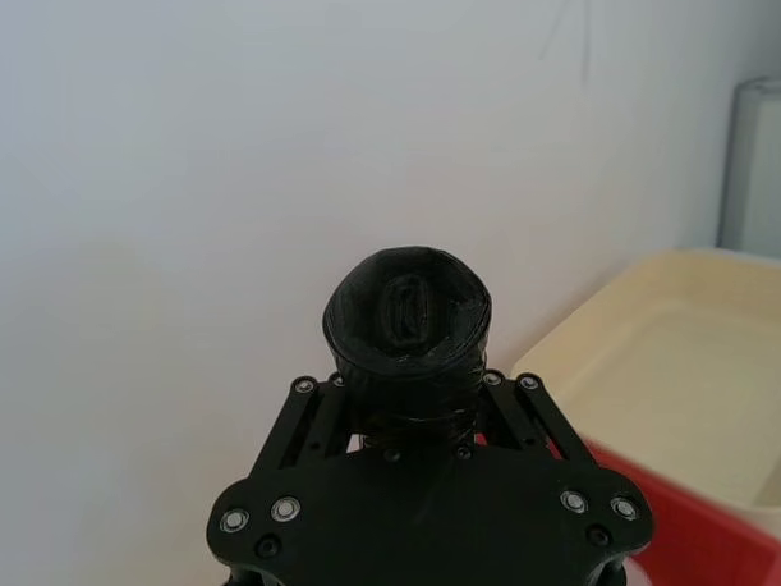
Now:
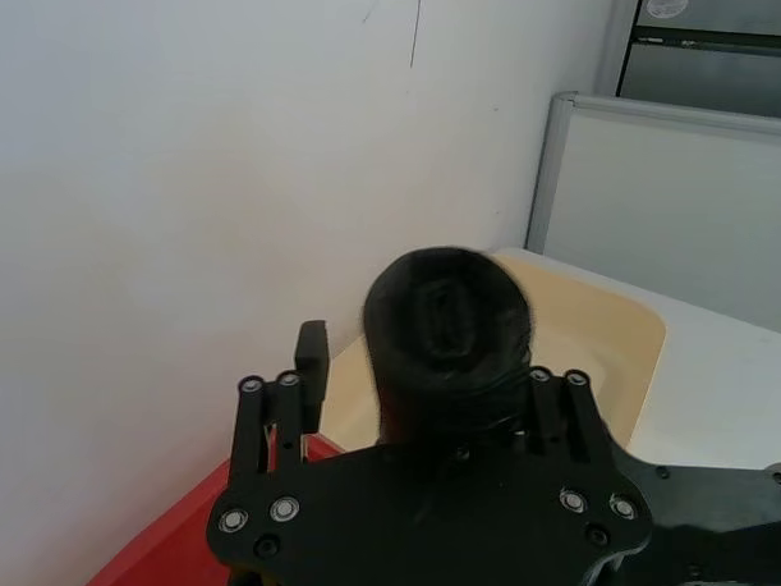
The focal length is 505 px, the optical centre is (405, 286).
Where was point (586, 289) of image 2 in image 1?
out of view
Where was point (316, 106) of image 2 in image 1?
[506, 131]
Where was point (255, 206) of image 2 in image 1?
[463, 218]
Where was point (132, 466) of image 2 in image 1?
hidden
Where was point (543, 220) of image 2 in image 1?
[738, 216]
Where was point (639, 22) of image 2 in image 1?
out of view
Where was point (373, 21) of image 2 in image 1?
[549, 53]
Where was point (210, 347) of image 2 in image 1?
hidden
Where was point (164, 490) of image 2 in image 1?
hidden
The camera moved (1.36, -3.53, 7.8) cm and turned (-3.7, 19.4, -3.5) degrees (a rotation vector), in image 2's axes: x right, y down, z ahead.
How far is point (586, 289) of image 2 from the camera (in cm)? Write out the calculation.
In image 1: out of view, so can't triangulate
Estimated depth ~ 62.1 cm
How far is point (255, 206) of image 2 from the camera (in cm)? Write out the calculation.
In image 1: (463, 218)
Lens distortion: small
With the camera's turn undone = (463, 218) rotated by (3.7, -19.4, 3.5) degrees = (295, 181)
Parallax in x = 295 - 255 = 40 px
Pixels from centre = 295 - 405 = -110 px
Depth = (focal length * move right - pixels from centre * move ahead) / parallax = (505 * 1.36 - (-110) * 7.8) / 40 = (686.8 - (-858)) / 40 = 1544.8 / 40 = 38.6 cm
